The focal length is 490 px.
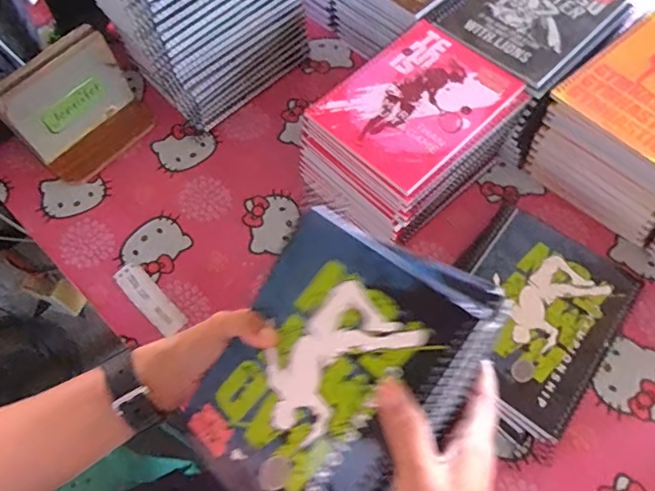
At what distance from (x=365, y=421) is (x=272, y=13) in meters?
0.51

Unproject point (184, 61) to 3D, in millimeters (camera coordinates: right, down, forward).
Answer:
(-163, -210, 554)

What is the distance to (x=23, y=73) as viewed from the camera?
0.55 m

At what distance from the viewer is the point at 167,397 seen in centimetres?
37.9

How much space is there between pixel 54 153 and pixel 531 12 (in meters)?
0.62

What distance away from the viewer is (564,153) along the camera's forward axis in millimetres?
580

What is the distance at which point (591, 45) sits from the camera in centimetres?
56.9

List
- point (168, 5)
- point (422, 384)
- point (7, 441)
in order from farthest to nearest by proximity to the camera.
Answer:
point (168, 5) > point (7, 441) > point (422, 384)

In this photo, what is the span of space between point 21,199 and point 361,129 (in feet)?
1.45

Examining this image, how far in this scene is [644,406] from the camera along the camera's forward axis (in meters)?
0.51

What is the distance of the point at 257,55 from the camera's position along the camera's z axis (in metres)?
0.64

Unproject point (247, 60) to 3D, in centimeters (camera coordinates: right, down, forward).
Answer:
(-10.4, -24.0, 63.1)

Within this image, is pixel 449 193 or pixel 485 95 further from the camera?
pixel 449 193

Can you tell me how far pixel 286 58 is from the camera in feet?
2.23

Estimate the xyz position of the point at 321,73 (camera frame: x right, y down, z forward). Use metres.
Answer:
(-0.010, -0.252, 0.717)

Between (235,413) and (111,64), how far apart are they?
0.49 metres

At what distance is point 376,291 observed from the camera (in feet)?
1.06

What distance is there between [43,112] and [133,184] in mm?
135

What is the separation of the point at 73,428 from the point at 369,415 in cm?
22.8

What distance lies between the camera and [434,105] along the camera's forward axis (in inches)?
21.12

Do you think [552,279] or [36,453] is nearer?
[36,453]

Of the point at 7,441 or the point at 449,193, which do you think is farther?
the point at 449,193

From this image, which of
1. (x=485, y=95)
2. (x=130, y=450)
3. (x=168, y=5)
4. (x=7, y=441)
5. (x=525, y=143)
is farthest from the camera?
(x=130, y=450)
